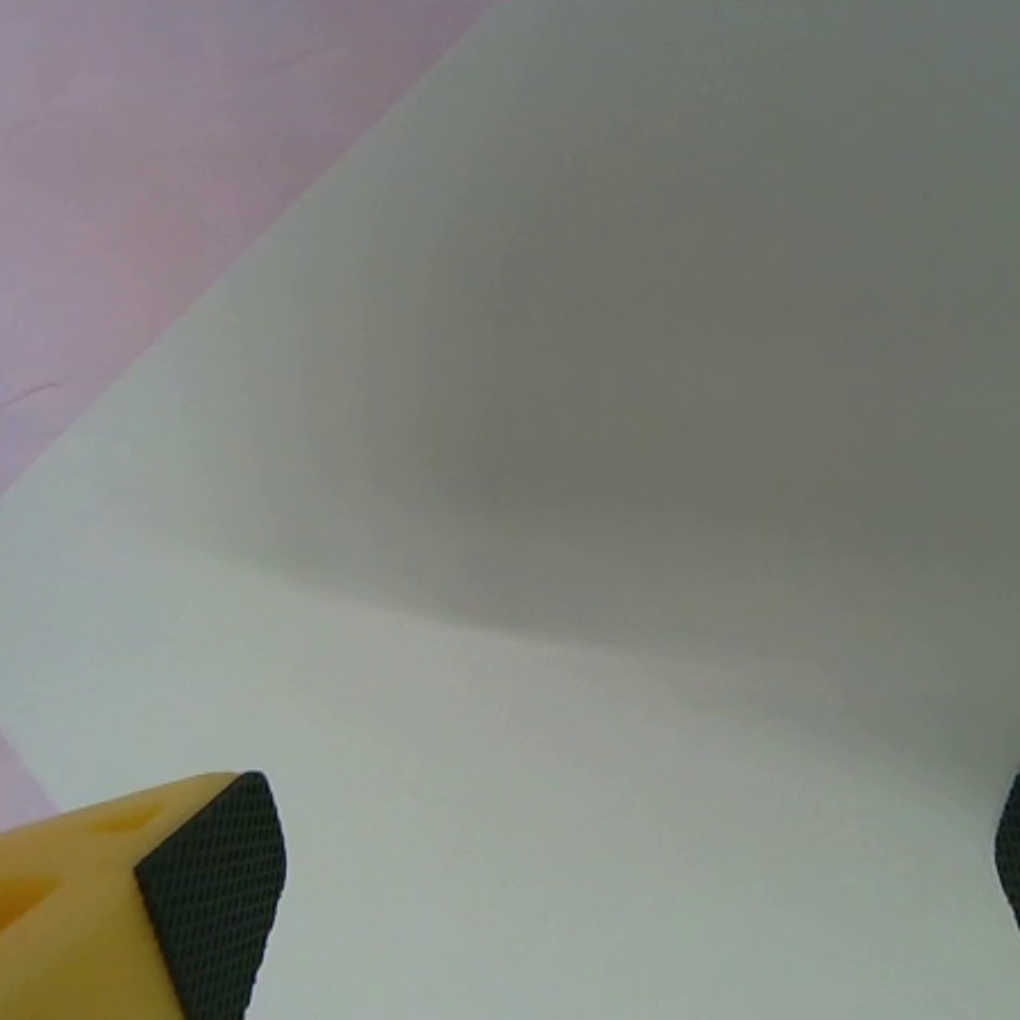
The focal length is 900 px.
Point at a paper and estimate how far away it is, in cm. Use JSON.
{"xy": [723, 428], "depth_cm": 9.1}
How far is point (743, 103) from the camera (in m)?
0.08
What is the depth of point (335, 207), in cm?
9.9
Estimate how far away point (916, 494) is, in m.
0.09
